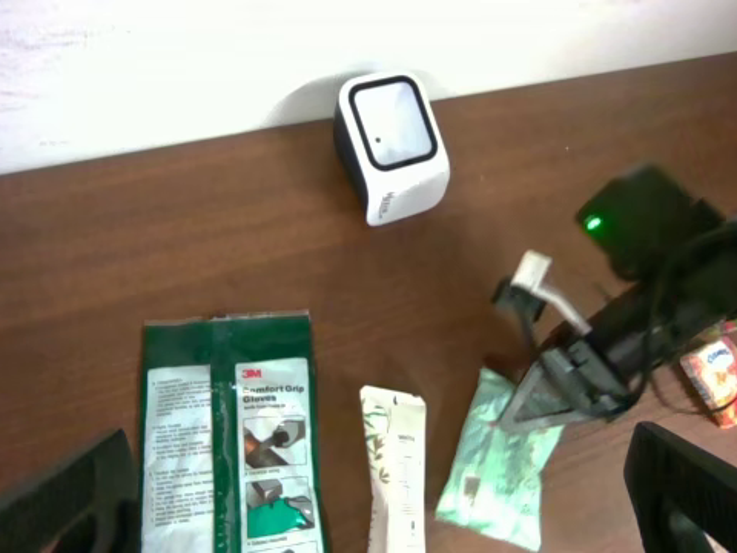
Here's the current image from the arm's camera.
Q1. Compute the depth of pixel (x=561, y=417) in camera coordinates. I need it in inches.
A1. 15.7 in.

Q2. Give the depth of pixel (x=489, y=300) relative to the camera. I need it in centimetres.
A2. 49.8 cm, roughly.

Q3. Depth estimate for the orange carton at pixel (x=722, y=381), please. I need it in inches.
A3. Approximately 19.1 in.

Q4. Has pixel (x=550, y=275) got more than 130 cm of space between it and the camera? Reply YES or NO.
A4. NO

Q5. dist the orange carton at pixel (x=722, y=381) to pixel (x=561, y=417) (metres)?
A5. They're about 0.217 m apart.

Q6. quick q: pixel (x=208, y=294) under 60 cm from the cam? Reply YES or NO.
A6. YES

